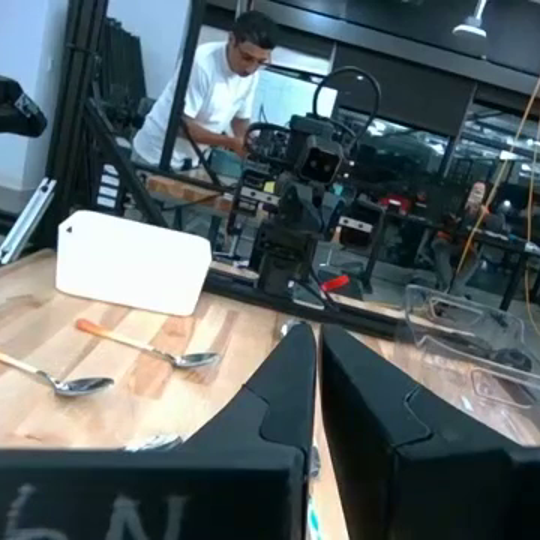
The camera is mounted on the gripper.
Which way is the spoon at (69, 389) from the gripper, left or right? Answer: left
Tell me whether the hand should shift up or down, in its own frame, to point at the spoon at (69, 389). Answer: down
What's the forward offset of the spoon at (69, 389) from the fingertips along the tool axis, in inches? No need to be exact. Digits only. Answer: 9
